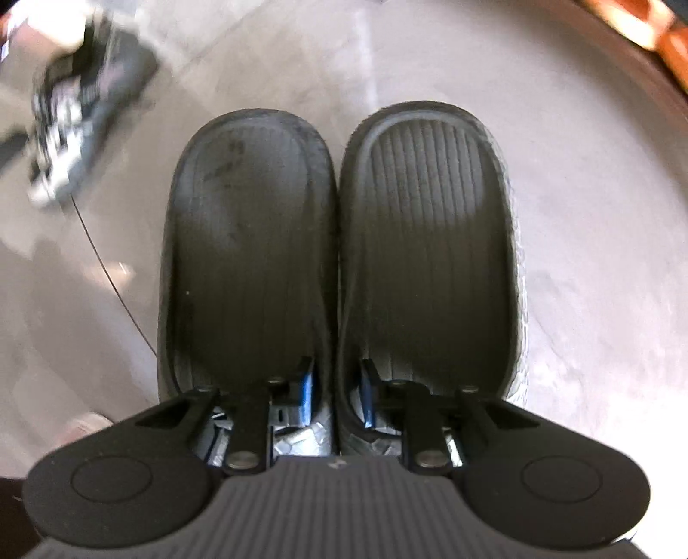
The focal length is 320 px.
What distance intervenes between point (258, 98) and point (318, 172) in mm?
132

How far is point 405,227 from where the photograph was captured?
0.15 meters

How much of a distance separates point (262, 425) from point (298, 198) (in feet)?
0.37

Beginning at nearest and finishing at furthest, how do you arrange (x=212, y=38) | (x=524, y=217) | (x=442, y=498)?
(x=442, y=498)
(x=524, y=217)
(x=212, y=38)

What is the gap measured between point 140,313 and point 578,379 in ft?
1.15

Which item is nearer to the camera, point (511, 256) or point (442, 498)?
point (442, 498)

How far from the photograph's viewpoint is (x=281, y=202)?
0.501ft

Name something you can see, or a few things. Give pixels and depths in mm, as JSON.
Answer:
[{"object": "pale polished tile floor", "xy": [581, 258], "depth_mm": 179}]

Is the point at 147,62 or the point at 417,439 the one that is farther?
the point at 147,62

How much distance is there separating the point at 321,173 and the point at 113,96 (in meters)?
0.32

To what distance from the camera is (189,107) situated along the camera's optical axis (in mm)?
237

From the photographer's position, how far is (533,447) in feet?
0.19

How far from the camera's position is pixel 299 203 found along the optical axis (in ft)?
0.50

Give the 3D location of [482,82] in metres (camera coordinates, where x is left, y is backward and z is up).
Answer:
(-0.109, -0.199, 0.163)

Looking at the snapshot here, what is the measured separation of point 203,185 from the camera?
0.506 ft

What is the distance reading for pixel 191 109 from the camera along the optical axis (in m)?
0.24

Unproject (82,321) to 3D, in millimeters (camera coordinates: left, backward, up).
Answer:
(281, -257, -35)

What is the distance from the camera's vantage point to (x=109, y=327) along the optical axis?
0.25m
